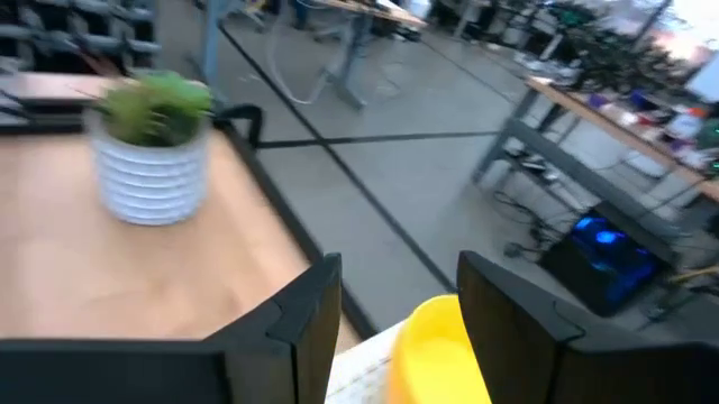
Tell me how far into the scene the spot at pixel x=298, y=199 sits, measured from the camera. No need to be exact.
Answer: 1.9 meters.
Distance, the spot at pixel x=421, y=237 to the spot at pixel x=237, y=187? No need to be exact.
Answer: 1.6 meters.
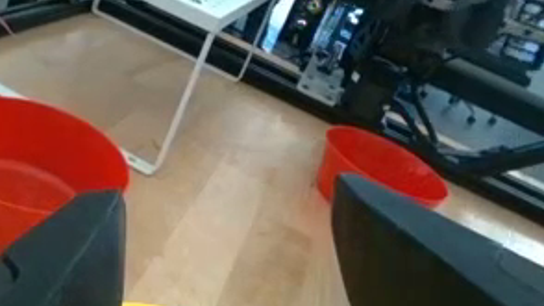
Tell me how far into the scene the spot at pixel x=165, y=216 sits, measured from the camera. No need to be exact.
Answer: 0.4 meters.
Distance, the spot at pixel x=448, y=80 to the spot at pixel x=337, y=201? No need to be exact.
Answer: 1.1 meters.
